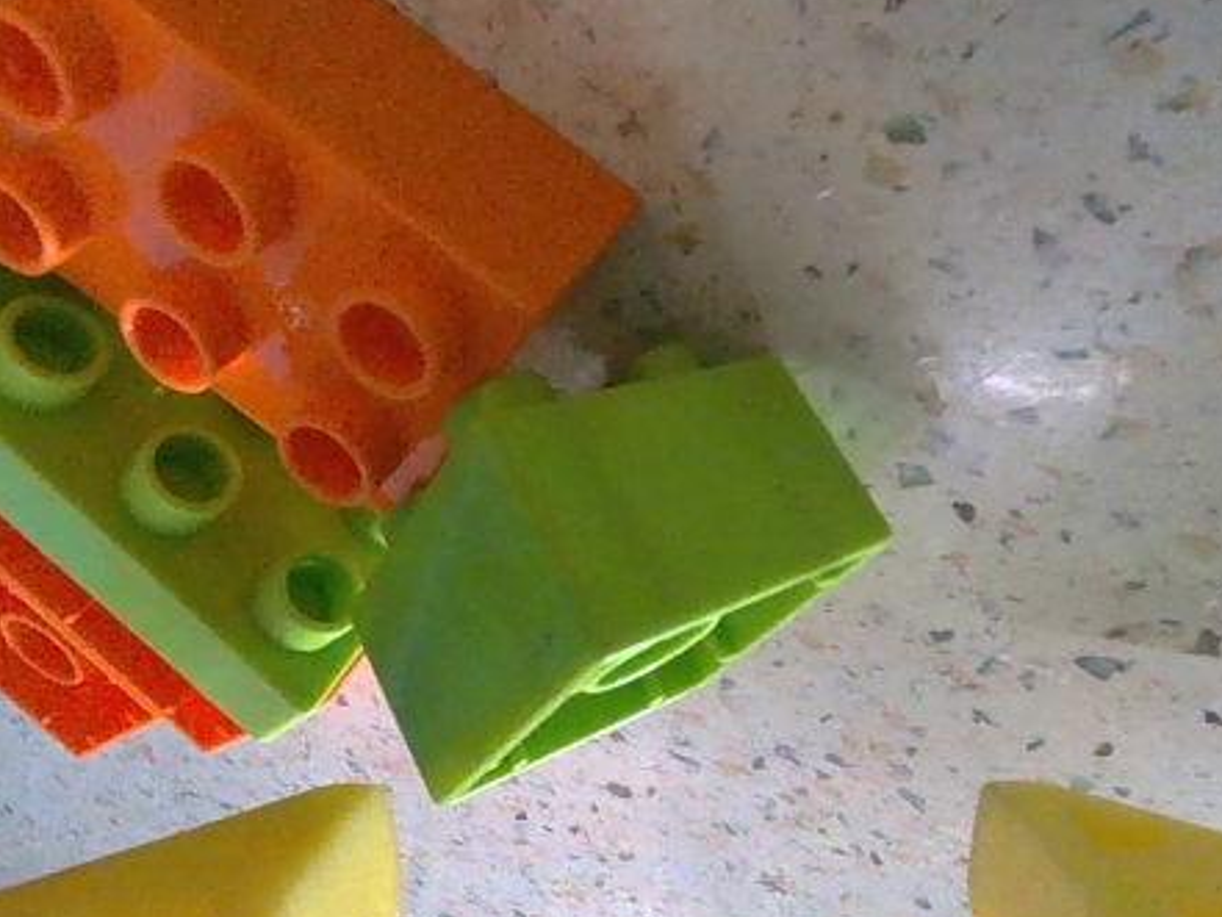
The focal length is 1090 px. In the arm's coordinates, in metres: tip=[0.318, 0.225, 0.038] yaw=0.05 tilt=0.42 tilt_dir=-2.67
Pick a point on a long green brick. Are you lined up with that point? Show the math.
Long green brick: pixel (54, 450)
Where the gripper would land: (781, 615)
Error right in the picture: about -0.059 m
Error up in the picture: about 0.026 m
Picture right, in the arm's axes = (cos(yaw), sin(yaw)) = (cos(0.05), sin(0.05)) = (0.999, 0.050)
Picture up, in the arm's axes = (-sin(yaw), cos(yaw)) = (-0.050, 0.999)
Move = error right * picture right + error up * picture up = -0.059 * (0.999, 0.050) + 0.026 * (-0.050, 0.999) = (-0.060, 0.023) m
Target = tip + move = (0.318, 0.225) + (-0.060, 0.023) = (0.258, 0.248) m
Length of the move = sqrt((-0.060)^2 + 0.023^2) = 0.064 m
Lined up (within 0.02 m)? 0.064 >= 0.02, so no
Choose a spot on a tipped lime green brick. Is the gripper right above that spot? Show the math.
Tipped lime green brick: pixel (608, 561)
Where the gripper would land: (781, 615)
Error right in the picture: about -0.004 m
Error up in the picture: about 0.032 m
Picture right, in the arm's axes = (cos(yaw), sin(yaw)) = (cos(0.05), sin(0.05)) = (0.999, 0.050)
Picture up, in the arm's axes = (-sin(yaw), cos(yaw)) = (-0.050, 0.999)
Move = error right * picture right + error up * picture up = -0.004 * (0.999, 0.050) + 0.032 * (-0.050, 0.999) = (-0.006, 0.032) m
Target = tip + move = (0.318, 0.225) + (-0.006, 0.032) = (0.312, 0.257) m
Length of the move = sqrt((-0.006)^2 + 0.032^2) = 0.033 m
Lined up (within 0.02 m)? 0.033 >= 0.02, so no
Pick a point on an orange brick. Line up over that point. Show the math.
Orange brick: pixel (275, 173)
Where the gripper would land: (781, 615)
Error right in the picture: about -0.033 m
Error up in the picture: about 0.052 m
Picture right, in the arm's axes = (cos(yaw), sin(yaw)) = (cos(0.05), sin(0.05)) = (0.999, 0.050)
Picture up, in the arm's axes = (-sin(yaw), cos(yaw)) = (-0.050, 0.999)
Move = error right * picture right + error up * picture up = -0.033 * (0.999, 0.050) + 0.052 * (-0.050, 0.999) = (-0.036, 0.050) m
Target = tip + move = (0.318, 0.225) + (-0.036, 0.050) = (0.282, 0.275) m
Length of the move = sqrt((-0.036)^2 + 0.050^2) = 0.062 m
Lined up already (within 0.02 m)? 0.062 >= 0.02, so no
